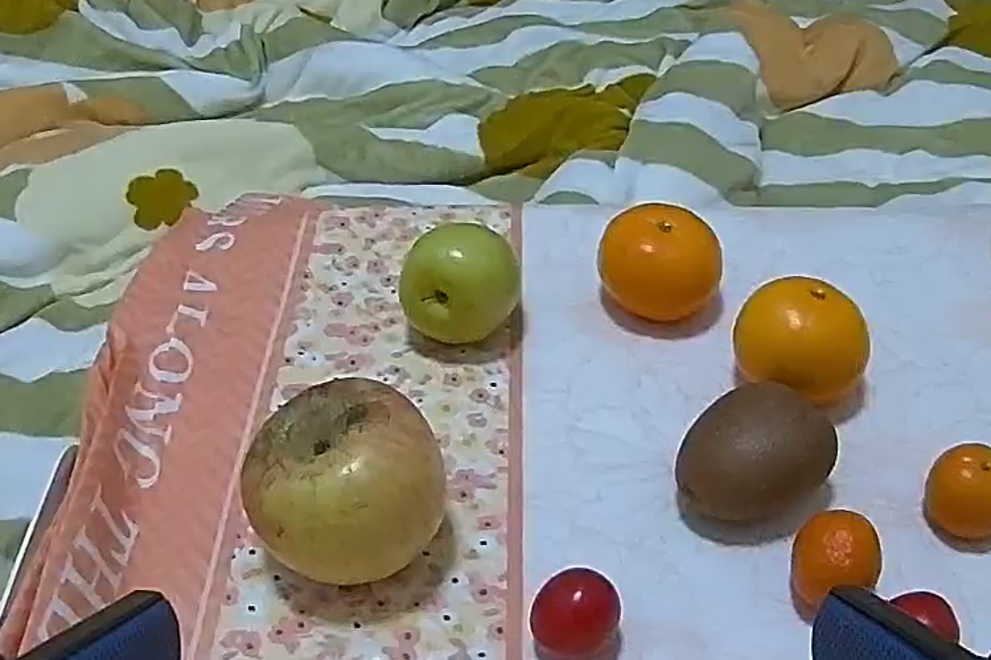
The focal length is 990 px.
**Question:** Which way, left or right in the camera's view, would the kiwi at (757,446) move if kicked on the side turned away from the large apple at (346,470)?
**Answer:** left

**Question:** An arm moving in from the image's right side grabs the first object it reaches horizontally. Which is it, the kiwi at (757,446) or the large apple at (346,470)?
**Answer:** the kiwi

